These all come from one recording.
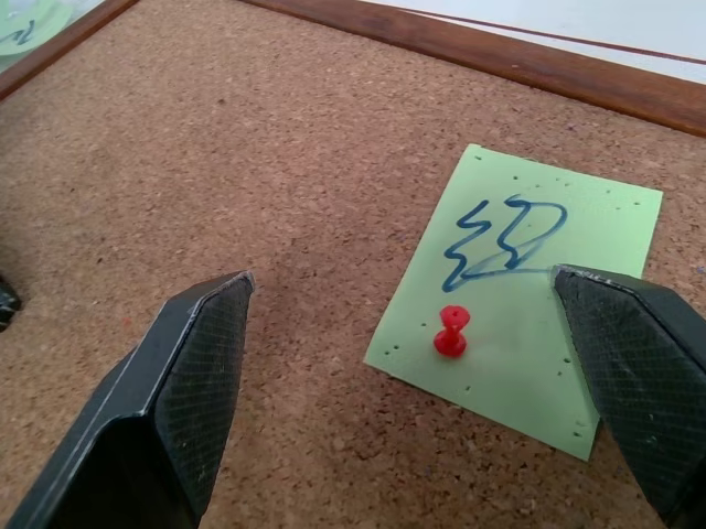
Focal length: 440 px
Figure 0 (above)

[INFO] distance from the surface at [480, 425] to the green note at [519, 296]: 3.3 centimeters
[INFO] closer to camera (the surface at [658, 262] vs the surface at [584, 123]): The surface at [658, 262]
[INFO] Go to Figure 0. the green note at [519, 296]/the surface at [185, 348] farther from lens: The green note at [519, 296]
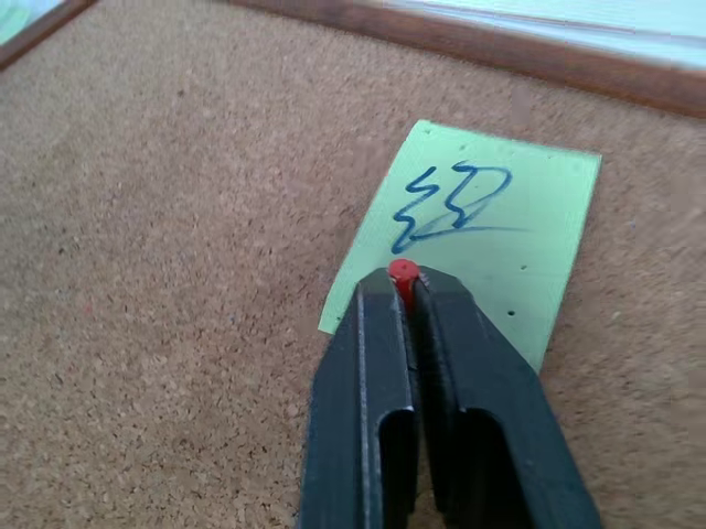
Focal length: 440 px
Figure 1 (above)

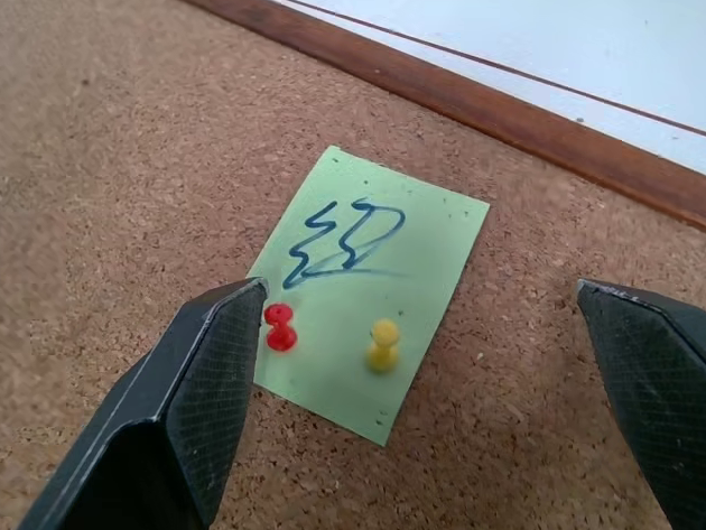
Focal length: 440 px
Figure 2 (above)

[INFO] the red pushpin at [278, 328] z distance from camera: 10.8 centimeters
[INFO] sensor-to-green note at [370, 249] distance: 12.4 centimeters
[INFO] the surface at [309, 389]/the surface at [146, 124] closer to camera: The surface at [309, 389]
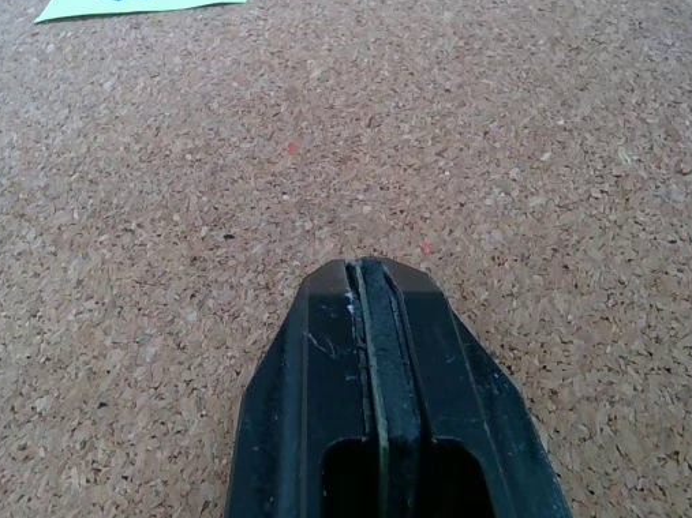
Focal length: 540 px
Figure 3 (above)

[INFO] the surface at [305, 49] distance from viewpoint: 15.7 centimeters
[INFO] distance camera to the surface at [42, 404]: 10.2 centimeters
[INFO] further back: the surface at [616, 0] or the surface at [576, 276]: The surface at [616, 0]
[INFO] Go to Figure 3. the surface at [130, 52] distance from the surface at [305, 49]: 5.7 centimeters
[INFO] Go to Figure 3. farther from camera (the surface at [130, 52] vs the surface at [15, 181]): The surface at [130, 52]
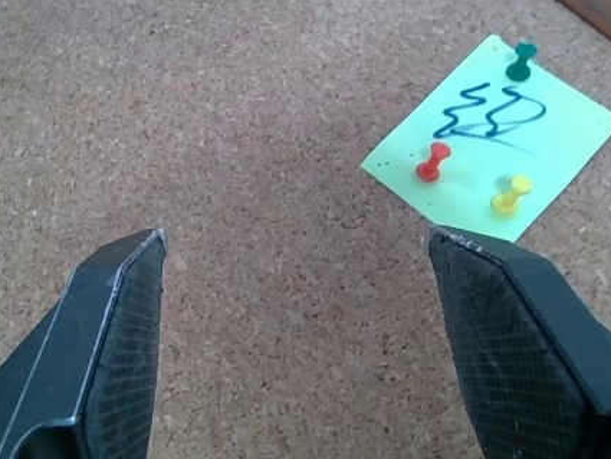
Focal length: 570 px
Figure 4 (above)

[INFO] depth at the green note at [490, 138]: 19.3 centimeters
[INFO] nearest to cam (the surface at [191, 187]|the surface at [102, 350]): The surface at [102, 350]
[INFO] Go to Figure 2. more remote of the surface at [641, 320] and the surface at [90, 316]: The surface at [90, 316]
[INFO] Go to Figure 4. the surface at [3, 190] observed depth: 18.2 centimeters
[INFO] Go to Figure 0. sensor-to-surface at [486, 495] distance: 8.7 centimeters
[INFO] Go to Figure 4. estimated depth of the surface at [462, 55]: 20.8 centimeters
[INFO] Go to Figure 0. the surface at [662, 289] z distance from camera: 7.4 centimeters
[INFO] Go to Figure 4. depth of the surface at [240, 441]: 15.3 centimeters
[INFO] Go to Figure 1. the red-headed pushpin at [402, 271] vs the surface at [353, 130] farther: The surface at [353, 130]
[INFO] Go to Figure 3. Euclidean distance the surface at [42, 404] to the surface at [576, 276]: 10.8 centimeters
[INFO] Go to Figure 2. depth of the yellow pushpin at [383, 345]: 10.3 centimeters
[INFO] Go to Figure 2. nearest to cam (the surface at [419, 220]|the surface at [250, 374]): The surface at [250, 374]
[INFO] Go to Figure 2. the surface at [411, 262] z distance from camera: 12.2 centimeters
